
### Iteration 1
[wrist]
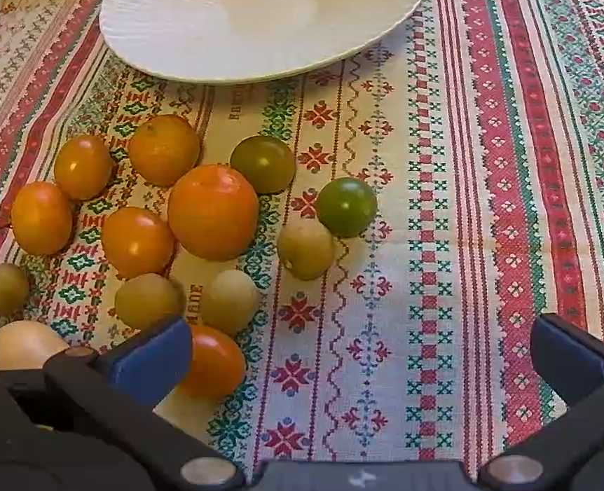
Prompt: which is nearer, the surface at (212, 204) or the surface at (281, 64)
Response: surface at (212, 204)

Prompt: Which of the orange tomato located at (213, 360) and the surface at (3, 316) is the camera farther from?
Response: surface at (3, 316)

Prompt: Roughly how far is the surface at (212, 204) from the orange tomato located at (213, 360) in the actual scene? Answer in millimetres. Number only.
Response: 67


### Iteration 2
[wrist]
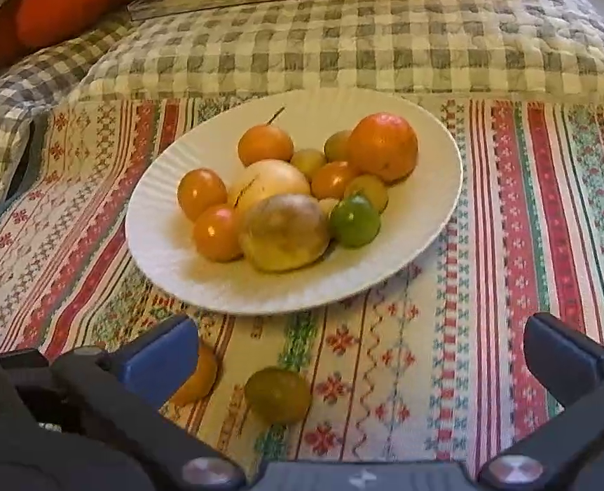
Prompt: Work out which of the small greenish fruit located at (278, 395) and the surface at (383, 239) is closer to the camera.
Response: small greenish fruit located at (278, 395)

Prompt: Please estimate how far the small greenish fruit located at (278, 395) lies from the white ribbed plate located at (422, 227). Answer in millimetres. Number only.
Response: 117

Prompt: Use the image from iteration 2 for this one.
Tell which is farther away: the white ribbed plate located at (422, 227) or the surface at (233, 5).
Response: surface at (233, 5)

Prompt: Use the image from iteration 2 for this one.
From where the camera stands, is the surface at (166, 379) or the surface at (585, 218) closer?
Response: surface at (166, 379)

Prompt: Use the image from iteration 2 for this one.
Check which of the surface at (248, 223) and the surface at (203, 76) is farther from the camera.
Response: surface at (203, 76)

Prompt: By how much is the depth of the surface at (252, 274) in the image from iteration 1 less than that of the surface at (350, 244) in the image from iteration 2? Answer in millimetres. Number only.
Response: 50

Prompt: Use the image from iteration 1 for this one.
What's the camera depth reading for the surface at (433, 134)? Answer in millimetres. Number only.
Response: 269

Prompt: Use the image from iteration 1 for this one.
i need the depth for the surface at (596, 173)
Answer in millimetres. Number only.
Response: 249

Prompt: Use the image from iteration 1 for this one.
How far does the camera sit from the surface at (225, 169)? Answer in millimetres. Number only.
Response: 235

